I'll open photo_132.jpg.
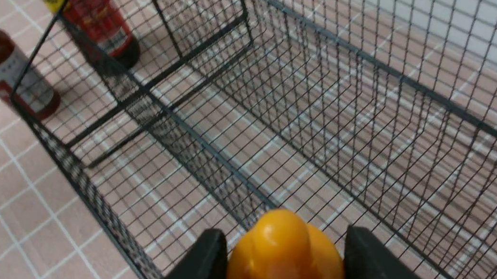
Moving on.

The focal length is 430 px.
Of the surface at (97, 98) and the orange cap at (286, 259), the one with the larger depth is the surface at (97, 98).
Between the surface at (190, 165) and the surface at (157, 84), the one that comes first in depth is the surface at (190, 165).
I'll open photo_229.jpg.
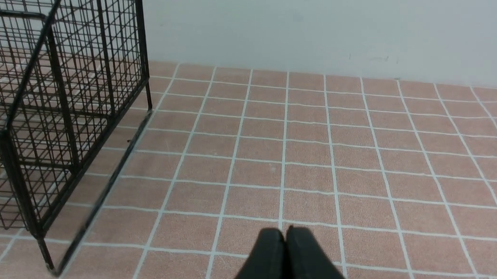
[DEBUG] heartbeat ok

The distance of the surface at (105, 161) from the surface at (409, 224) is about 0.276 m.
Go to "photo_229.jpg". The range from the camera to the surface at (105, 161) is 0.410 m.
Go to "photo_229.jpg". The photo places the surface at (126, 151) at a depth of 0.422 m.
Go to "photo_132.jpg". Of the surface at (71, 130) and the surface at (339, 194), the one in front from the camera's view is the surface at (339, 194).
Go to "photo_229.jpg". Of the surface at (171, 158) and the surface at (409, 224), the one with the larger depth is the surface at (171, 158).
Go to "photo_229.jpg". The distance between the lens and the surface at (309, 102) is 0.517 m.
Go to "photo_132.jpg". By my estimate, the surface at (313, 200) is 0.377 m from the camera.
